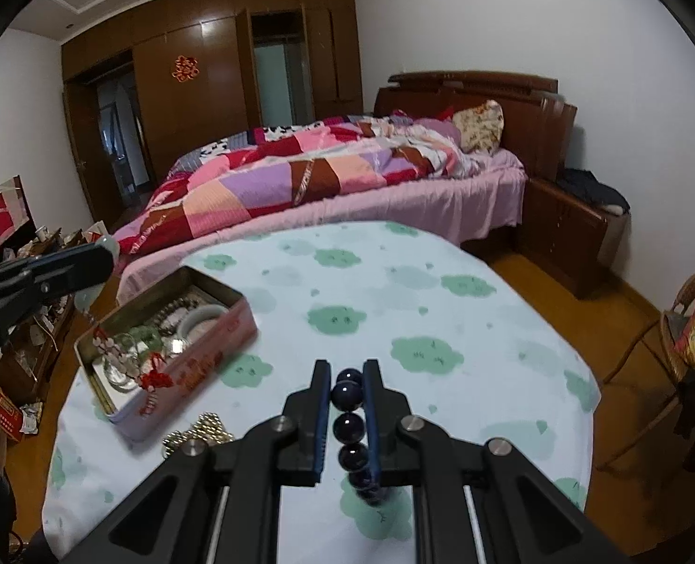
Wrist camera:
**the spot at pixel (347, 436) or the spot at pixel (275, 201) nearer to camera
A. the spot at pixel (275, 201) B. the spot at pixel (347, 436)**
B

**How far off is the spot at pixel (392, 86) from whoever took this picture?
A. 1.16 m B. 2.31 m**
B

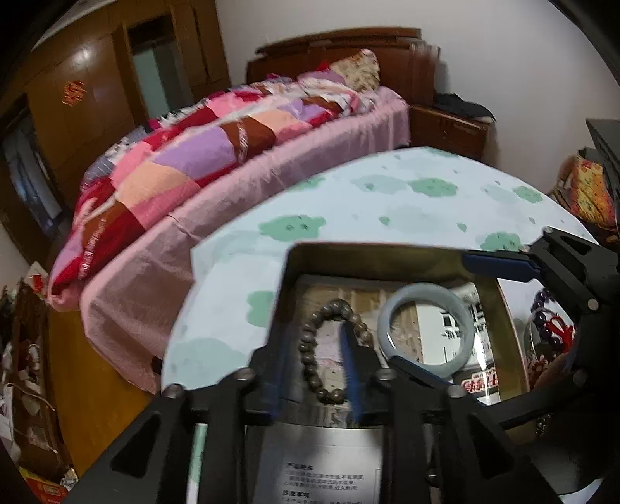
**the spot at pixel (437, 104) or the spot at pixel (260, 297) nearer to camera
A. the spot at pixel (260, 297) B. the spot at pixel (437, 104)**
A

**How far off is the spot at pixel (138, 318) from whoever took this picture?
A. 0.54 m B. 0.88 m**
A

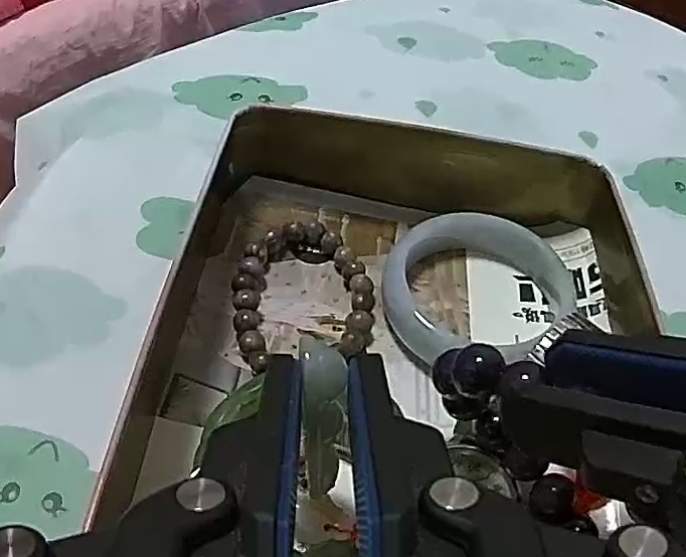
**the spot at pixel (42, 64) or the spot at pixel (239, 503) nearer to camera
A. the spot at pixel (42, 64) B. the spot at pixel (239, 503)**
B

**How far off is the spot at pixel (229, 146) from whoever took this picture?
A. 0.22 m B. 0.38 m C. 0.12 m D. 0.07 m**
A

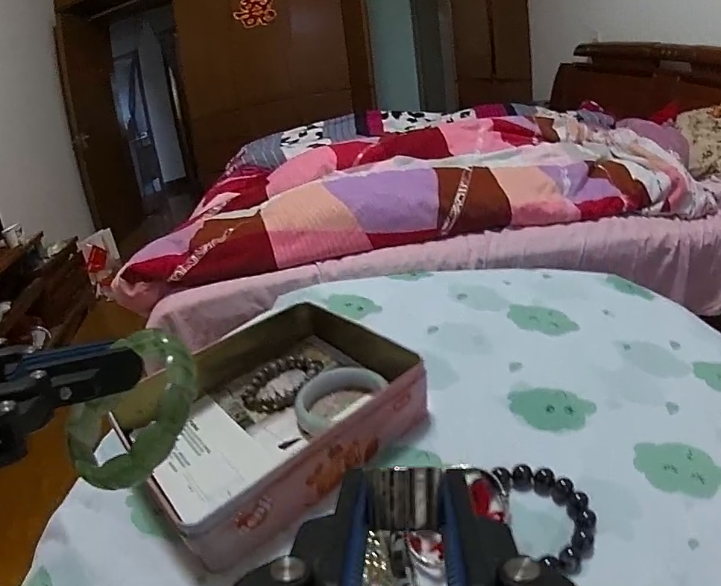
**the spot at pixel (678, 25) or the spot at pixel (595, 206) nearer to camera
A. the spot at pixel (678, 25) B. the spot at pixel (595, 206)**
B

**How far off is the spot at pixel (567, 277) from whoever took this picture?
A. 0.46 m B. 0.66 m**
A

